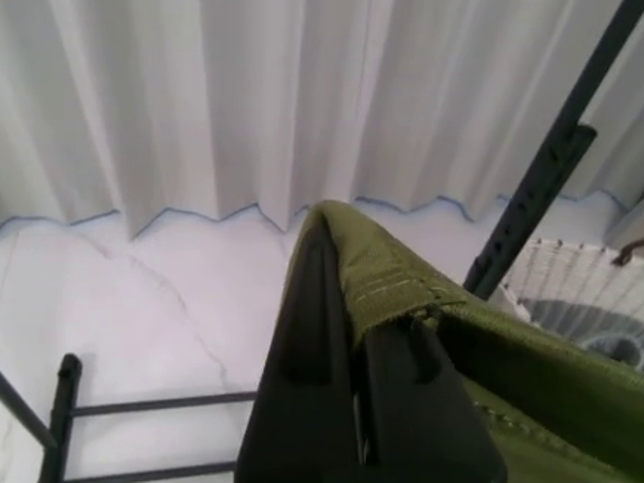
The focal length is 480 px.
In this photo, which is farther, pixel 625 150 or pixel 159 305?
pixel 625 150

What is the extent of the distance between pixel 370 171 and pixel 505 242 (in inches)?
30.01

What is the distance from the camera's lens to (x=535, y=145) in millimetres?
1398

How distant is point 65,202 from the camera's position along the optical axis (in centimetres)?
121.2

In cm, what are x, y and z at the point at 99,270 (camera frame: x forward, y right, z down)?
(120.8, -57.3, 7.5)

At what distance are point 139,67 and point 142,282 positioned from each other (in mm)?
520

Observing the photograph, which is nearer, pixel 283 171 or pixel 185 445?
pixel 185 445

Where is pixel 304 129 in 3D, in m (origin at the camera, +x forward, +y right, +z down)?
(1.181, -0.043, -0.274)

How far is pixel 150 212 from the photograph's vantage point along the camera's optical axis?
1275 mm

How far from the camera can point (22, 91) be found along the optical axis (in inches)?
38.56

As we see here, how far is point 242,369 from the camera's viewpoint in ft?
3.546

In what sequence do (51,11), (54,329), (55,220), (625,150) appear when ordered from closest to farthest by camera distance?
(51,11) → (54,329) → (55,220) → (625,150)

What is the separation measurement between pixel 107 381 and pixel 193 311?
25.0 cm

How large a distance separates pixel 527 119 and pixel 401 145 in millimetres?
337

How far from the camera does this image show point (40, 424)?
812 millimetres

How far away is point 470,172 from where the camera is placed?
57.37 inches

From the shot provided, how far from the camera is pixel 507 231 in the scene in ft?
2.100

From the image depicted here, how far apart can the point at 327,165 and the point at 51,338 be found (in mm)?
806

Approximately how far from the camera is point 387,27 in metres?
1.022

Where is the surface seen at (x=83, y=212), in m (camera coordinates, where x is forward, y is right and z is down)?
(1.259, -0.642, -0.078)

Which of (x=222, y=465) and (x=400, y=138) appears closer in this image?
(x=222, y=465)

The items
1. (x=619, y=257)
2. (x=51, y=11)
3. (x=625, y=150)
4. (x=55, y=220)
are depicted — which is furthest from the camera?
(x=625, y=150)

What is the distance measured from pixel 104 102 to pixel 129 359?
57.1 centimetres
